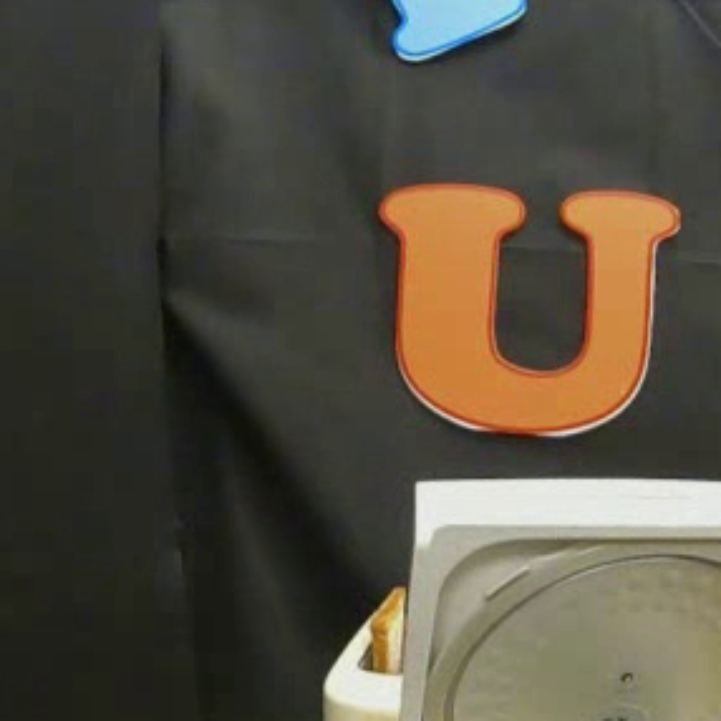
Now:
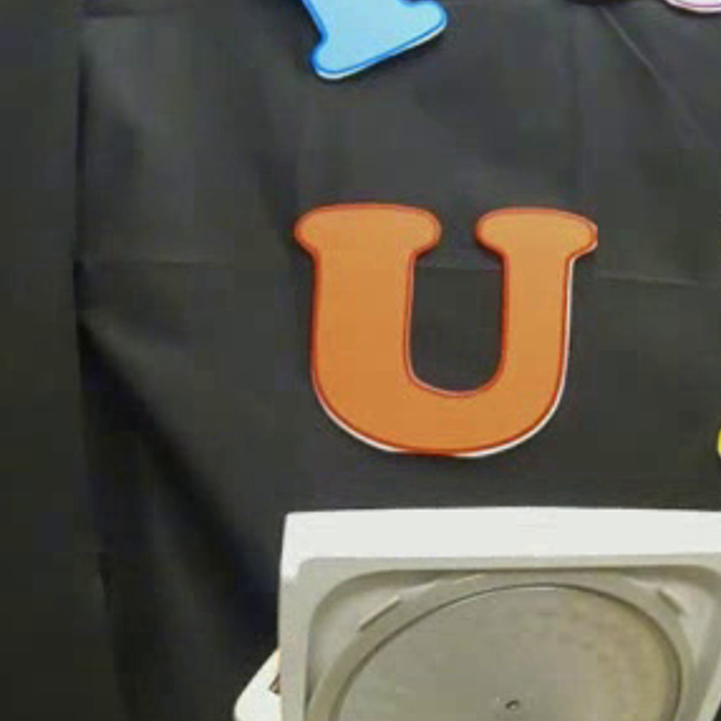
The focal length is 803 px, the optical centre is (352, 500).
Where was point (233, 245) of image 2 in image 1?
[317, 224]
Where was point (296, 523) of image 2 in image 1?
[426, 490]
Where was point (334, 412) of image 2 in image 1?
[419, 391]
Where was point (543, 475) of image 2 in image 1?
[627, 455]
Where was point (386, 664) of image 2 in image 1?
[509, 635]
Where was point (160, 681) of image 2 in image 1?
[237, 662]
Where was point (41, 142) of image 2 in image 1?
[122, 121]
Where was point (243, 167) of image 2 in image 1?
[326, 147]
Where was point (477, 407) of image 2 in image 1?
[561, 387]
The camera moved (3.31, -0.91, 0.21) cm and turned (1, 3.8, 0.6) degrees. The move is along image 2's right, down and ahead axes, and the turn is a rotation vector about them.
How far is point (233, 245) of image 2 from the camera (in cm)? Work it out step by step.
Same point in image 1: (317, 224)
Lens distortion: too large to triangulate
Depth by eye ≈ 82.9 cm
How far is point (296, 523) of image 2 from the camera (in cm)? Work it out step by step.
Same point in image 1: (426, 490)
Lens distortion: small
Corrected for the turn = (426, 490) rotated by (-1, -3.8, -0.6) degrees = (373, 504)
Shift in x = 373 − 296 = 77 px
Pixels from centre = 373 − 352 = 21 px
Depth = (focal length × move right − pixels from centre × move ahead) ÷ shift = (803 × 3.31 − 21 × 0.21) ÷ 77 = (2657.93 − 4.41) ÷ 77 = 2653.52 ÷ 77 = 34.5 cm
